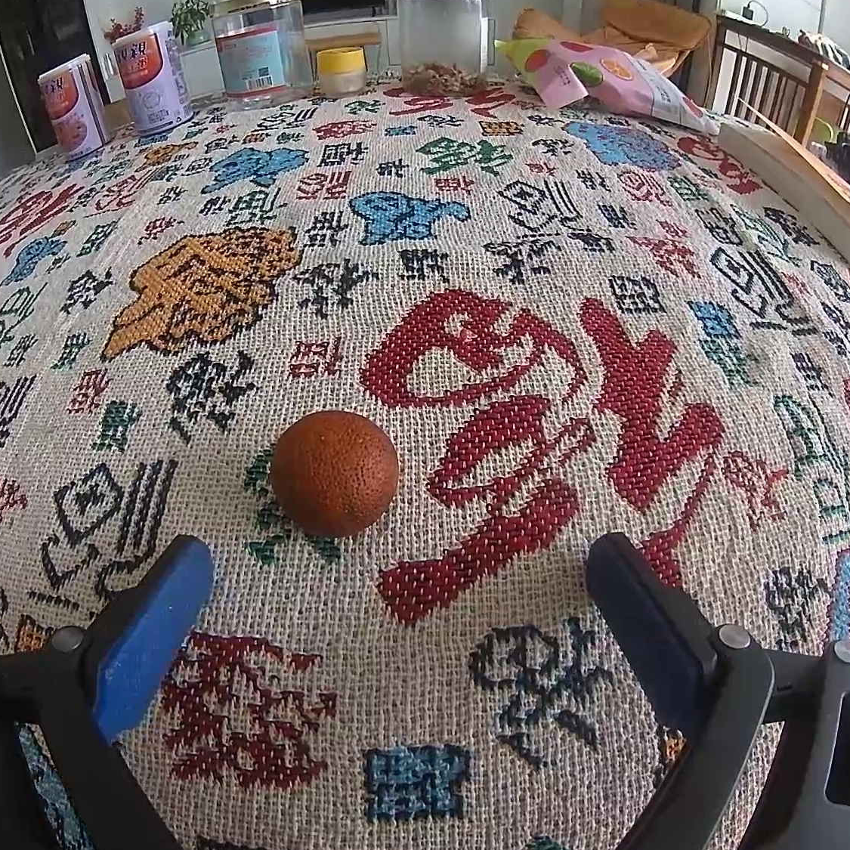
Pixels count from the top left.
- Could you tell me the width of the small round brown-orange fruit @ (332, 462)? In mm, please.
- 32mm.
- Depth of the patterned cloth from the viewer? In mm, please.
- 161mm.
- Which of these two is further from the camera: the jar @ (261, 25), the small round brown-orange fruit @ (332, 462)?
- The jar.
